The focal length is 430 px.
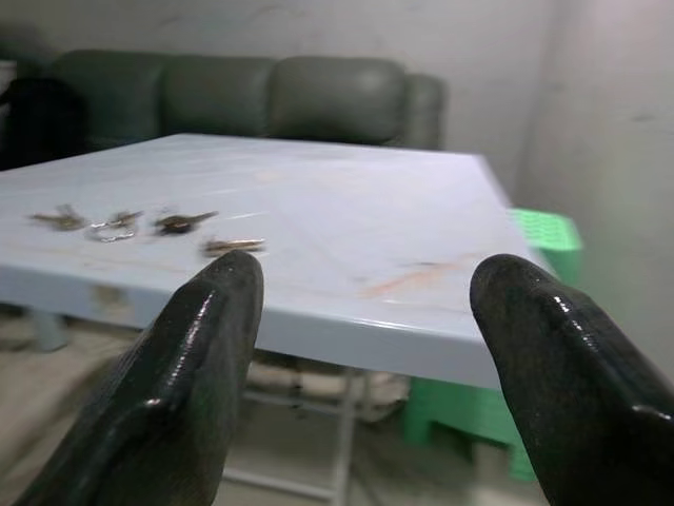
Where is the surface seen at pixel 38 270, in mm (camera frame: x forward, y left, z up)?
(351, 247, -18)

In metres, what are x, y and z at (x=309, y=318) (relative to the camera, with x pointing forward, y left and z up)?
(0.310, 0.021, -0.051)

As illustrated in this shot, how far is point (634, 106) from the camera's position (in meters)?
0.90

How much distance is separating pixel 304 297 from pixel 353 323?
49 mm

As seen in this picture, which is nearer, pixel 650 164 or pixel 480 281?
pixel 480 281

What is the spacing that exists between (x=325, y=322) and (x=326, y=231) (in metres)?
0.17

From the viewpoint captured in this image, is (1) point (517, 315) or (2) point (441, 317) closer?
(1) point (517, 315)

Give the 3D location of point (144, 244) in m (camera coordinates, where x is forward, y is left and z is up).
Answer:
(0.412, 0.187, 0.004)

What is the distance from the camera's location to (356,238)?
1.485 ft

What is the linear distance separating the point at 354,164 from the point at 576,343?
761 mm

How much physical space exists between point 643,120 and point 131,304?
0.98m

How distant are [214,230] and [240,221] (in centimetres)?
3.7

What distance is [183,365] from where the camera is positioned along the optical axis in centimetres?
6.0

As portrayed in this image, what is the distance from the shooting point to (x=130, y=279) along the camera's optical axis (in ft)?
1.13

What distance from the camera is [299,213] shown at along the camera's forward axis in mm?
520

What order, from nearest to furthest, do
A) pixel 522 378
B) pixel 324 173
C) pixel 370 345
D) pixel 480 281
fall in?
pixel 522 378 < pixel 480 281 < pixel 370 345 < pixel 324 173

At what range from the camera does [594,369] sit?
60 millimetres

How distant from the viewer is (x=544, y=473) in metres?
0.07

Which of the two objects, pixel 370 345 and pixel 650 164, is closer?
pixel 370 345

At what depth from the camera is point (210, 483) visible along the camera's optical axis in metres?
0.07

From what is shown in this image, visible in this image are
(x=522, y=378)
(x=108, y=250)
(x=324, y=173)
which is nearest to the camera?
(x=522, y=378)

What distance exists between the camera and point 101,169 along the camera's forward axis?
73.9cm

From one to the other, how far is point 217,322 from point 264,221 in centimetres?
42.3
